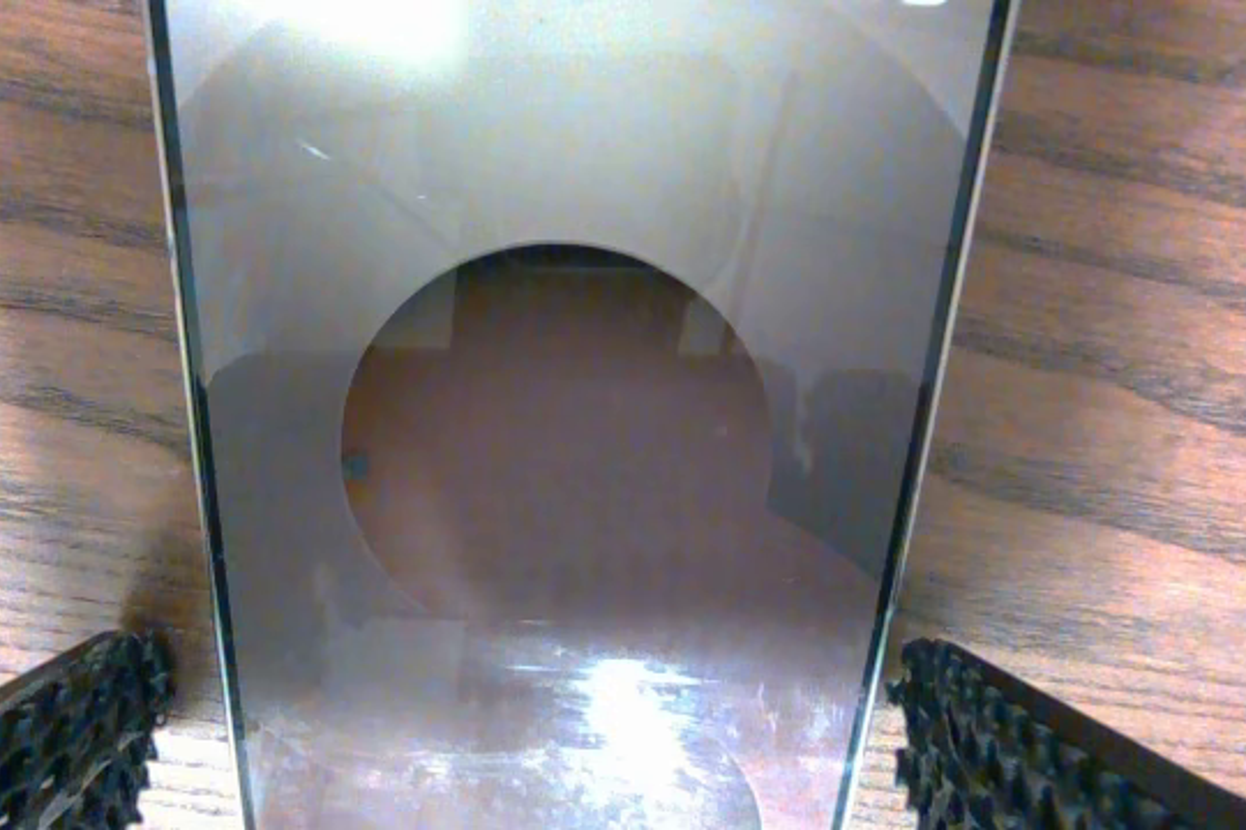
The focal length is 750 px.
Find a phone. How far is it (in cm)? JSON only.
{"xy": [571, 227], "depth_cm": 8.0}
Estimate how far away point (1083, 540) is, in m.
0.09
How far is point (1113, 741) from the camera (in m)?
0.07
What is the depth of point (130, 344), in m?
0.08
